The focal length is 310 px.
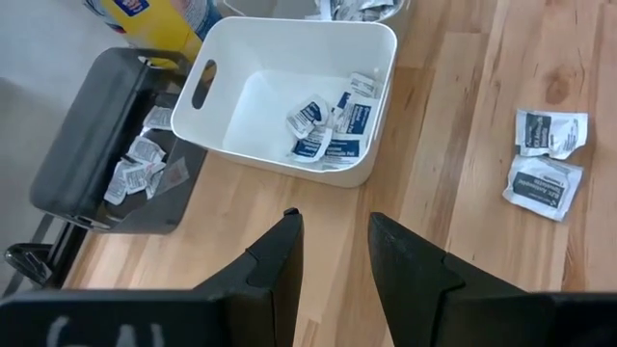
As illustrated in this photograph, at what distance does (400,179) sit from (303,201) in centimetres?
10.0

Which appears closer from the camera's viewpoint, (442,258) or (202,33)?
(442,258)

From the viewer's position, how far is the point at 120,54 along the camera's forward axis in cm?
36.1

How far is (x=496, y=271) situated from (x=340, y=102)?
215mm

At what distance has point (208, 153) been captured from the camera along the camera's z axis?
14.84 inches

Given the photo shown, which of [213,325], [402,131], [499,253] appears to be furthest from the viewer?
[402,131]

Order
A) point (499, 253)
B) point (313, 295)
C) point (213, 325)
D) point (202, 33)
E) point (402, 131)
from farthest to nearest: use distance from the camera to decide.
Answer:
1. point (202, 33)
2. point (402, 131)
3. point (313, 295)
4. point (499, 253)
5. point (213, 325)

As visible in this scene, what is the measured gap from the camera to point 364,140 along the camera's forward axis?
1.031 ft

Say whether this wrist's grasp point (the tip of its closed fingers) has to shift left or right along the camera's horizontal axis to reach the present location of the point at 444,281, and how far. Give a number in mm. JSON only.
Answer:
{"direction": "right", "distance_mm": 17}

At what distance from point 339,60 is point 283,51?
0.209ft

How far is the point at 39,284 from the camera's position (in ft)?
1.185

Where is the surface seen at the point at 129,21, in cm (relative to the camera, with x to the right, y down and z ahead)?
(-17.8, -15.2, 30.4)

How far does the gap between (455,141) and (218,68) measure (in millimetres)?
258

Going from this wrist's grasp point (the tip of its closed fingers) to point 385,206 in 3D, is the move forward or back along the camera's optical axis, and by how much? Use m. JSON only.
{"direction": "forward", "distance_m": 0.190}

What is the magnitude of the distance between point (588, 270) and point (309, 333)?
0.763ft

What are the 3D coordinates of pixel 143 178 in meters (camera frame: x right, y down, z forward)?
(-0.203, 0.003, 0.378)

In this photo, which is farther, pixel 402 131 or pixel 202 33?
pixel 202 33

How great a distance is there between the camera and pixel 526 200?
0.869 ft

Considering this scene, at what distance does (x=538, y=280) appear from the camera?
24.8 cm

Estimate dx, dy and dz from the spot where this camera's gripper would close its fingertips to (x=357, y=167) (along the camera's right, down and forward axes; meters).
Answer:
(0.027, -0.026, 0.139)

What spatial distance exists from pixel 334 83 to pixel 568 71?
224mm

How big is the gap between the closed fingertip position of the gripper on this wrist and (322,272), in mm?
202

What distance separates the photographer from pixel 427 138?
0.309m

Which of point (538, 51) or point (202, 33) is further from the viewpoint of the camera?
point (202, 33)

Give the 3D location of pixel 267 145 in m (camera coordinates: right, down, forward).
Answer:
(-0.048, -0.035, 0.351)

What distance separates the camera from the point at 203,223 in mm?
350

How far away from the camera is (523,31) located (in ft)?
1.031
